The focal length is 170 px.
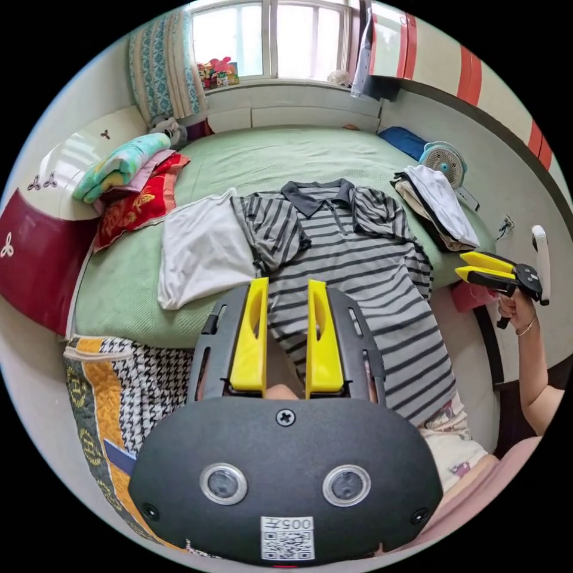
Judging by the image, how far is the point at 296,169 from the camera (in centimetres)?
59.8

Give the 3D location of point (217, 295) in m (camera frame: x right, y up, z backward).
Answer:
(-0.163, -0.009, -0.371)

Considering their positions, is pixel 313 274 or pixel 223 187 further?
pixel 223 187

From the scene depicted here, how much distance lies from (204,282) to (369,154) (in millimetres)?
1154

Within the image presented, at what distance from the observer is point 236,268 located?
39.0 centimetres

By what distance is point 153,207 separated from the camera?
0.47m

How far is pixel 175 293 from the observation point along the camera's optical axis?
13.60 inches

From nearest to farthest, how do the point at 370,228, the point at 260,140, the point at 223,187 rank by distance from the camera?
1. the point at 370,228
2. the point at 223,187
3. the point at 260,140

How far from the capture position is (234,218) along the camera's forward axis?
0.43m

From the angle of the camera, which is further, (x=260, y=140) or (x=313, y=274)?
(x=260, y=140)

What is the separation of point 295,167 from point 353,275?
549mm

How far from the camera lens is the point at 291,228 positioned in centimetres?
43.8

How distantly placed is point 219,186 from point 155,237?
31.1 cm

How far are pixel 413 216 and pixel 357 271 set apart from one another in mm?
383

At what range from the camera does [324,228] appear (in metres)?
0.45

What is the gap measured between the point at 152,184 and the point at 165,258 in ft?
1.43

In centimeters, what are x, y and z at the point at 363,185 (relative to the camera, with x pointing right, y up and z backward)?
(30.5, 42.3, -55.6)

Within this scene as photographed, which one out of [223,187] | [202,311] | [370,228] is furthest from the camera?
[223,187]

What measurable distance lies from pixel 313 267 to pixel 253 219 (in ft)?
0.72

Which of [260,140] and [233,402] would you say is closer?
[233,402]

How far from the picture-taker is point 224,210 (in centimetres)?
45.3

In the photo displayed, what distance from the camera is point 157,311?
34.2 centimetres

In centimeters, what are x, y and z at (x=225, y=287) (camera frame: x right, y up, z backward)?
(-14.2, 0.8, -36.7)
